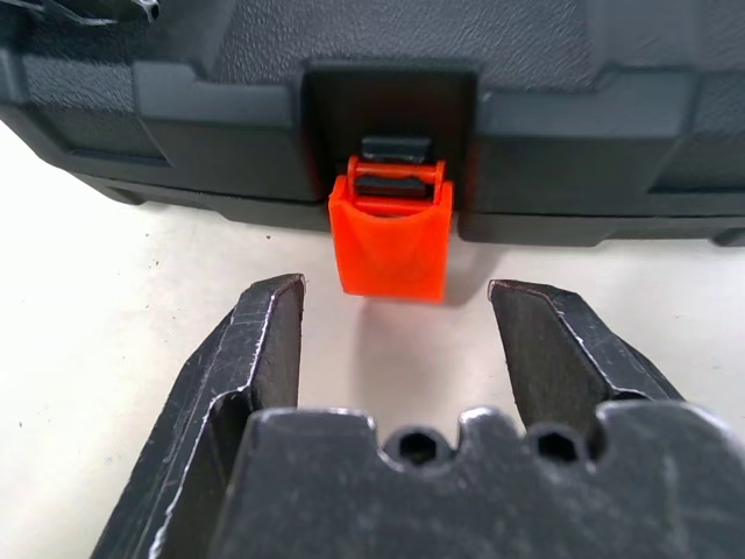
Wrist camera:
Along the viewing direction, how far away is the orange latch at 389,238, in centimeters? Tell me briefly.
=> The camera is separated from the orange latch at 389,238 by 9.9 cm.
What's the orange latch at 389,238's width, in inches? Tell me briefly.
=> To grasp the orange latch at 389,238, the gripper must open about 1.0 in.
